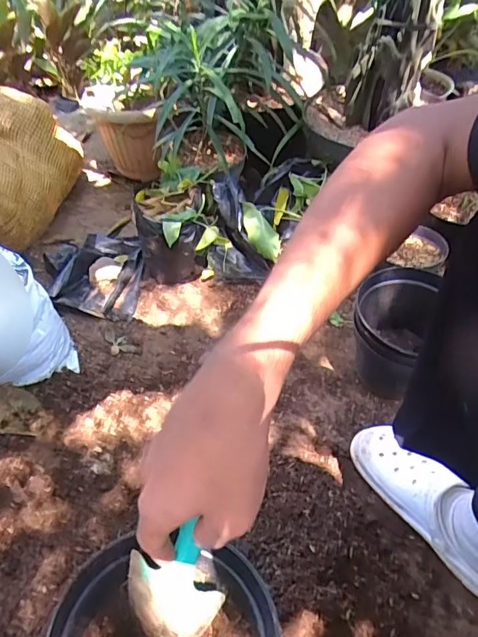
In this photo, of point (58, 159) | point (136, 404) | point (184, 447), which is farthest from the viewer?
point (58, 159)

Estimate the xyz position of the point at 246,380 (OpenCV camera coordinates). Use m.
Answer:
(0.004, 0.033, 0.252)

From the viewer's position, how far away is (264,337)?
26.8 centimetres

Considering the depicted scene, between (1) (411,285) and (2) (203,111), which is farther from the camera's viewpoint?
(2) (203,111)

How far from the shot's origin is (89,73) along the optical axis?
113.0 cm

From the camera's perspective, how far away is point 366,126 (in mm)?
1015

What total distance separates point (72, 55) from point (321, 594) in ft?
6.338

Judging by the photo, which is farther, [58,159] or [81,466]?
[58,159]

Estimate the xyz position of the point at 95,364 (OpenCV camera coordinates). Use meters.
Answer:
(-0.263, 0.084, 0.883)

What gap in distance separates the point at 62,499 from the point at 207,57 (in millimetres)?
855

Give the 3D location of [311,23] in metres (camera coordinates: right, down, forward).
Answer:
(0.162, -0.659, 1.074)

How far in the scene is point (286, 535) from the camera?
24.50 inches

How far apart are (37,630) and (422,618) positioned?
44.4 centimetres

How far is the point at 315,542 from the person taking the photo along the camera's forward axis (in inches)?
23.59

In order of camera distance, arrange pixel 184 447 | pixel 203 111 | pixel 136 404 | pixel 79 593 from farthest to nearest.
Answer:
pixel 203 111 > pixel 136 404 > pixel 79 593 > pixel 184 447

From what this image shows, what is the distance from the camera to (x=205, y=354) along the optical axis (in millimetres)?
909

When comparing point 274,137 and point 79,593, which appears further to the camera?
point 274,137

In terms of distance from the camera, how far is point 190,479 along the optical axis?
261 mm

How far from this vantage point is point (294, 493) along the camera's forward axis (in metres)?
0.678

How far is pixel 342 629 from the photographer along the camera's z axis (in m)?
0.515

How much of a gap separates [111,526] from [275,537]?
213 mm

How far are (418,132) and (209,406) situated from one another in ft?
0.760

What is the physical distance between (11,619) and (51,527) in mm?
109
